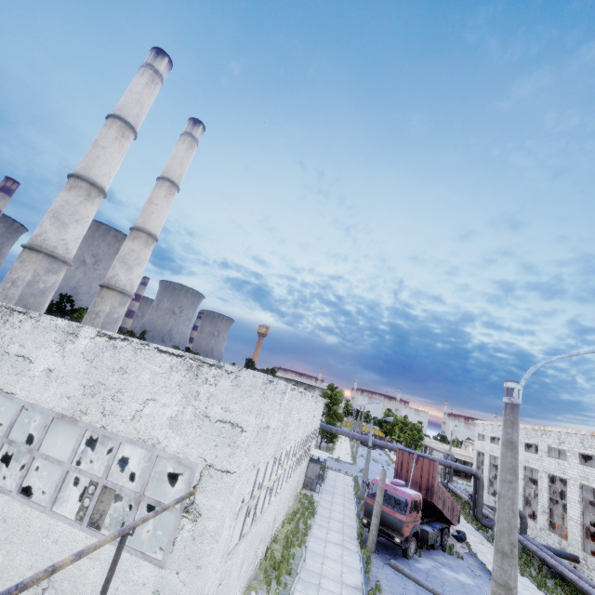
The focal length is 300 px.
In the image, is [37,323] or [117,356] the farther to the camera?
[37,323]

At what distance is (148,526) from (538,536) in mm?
37721

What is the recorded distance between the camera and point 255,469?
9.75 m

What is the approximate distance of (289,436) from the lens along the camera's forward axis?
48.6 ft

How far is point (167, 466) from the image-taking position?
29.9ft

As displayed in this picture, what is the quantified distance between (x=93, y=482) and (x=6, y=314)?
726cm

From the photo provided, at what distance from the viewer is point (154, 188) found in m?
30.3

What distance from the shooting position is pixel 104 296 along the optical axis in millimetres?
26344

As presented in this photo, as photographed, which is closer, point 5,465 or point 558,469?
point 5,465

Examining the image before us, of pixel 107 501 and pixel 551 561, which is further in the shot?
pixel 551 561

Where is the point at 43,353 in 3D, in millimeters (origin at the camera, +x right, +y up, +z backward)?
(-8807, -1948, -10305)

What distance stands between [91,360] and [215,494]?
235 inches

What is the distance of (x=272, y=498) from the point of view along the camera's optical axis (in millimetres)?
14211

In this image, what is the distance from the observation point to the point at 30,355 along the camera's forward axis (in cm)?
1036

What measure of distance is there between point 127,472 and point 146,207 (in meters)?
24.2

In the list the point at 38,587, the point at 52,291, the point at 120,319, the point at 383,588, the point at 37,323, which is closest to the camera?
the point at 38,587

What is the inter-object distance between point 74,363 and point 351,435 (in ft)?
94.9

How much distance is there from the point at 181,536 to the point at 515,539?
7541mm

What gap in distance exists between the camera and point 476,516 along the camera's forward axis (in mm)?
28422

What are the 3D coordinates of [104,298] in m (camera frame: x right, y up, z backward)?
(-17.03, -0.12, -26.27)

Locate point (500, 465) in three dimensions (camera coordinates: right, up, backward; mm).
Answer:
(3673, -3034, -5379)

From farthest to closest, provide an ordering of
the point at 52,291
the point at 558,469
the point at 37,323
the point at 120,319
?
the point at 558,469
the point at 120,319
the point at 52,291
the point at 37,323

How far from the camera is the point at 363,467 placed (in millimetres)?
45906
